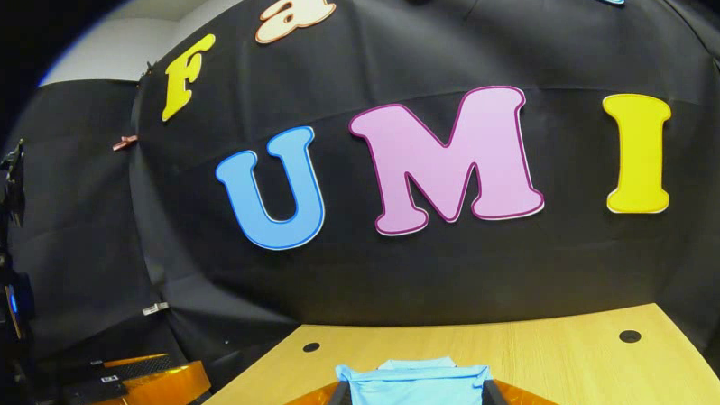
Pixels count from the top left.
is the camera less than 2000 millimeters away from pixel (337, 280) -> Yes.
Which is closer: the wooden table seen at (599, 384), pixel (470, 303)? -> The wooden table seen at (599, 384) is closer.
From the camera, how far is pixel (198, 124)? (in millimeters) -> Pixel (198, 124) sits about 743 millimeters away.
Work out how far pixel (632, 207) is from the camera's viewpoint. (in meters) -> Depth: 0.408 meters.
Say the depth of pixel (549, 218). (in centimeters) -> 49.6 centimeters or so.
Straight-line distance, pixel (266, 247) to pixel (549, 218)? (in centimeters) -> Roughly 68.4 centimeters in a straight line.
